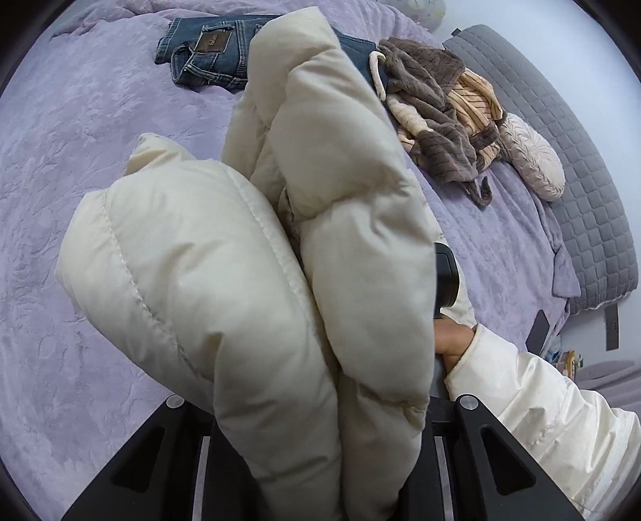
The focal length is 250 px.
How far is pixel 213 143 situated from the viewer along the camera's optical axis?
0.783ft

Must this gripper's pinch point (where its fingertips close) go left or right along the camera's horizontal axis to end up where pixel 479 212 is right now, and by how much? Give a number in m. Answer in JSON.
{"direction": "right", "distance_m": 0.369}

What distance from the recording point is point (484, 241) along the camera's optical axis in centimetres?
45.8

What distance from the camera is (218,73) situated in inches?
9.77

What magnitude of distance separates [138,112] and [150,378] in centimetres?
31.7

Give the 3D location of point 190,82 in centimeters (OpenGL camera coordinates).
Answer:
(-19.3, 27.9, -24.1)

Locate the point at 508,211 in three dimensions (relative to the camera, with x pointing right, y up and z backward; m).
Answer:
(0.541, 0.179, -0.550)

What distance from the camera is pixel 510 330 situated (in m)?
0.421

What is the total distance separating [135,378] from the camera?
0.448 ft

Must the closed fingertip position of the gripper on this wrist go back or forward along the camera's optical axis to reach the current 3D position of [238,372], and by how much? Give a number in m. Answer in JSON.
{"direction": "back", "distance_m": 0.088}

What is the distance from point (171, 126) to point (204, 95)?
0.263ft

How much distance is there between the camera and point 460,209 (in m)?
0.439

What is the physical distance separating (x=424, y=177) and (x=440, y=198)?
5.1 centimetres

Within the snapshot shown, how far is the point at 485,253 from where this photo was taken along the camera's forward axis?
446mm

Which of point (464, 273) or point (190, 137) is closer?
point (190, 137)

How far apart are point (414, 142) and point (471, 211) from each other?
0.676ft

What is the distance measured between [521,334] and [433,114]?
55.1cm

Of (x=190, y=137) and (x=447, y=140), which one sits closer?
(x=190, y=137)

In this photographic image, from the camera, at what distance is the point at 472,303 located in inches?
14.12

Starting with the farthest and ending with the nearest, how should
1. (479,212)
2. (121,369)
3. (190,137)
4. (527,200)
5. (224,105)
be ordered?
(527,200) → (479,212) → (224,105) → (190,137) → (121,369)

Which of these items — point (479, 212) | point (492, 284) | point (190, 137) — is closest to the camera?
point (190, 137)

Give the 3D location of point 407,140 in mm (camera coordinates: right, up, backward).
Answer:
(158, 246, -393)

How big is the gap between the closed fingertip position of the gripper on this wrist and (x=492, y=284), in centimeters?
45.4

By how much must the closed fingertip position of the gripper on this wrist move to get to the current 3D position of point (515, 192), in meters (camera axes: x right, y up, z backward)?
(0.605, 0.286, -0.440)

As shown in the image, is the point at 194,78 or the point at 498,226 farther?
the point at 498,226

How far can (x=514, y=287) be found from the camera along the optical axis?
0.472 m

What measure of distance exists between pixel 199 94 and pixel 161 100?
0.057m
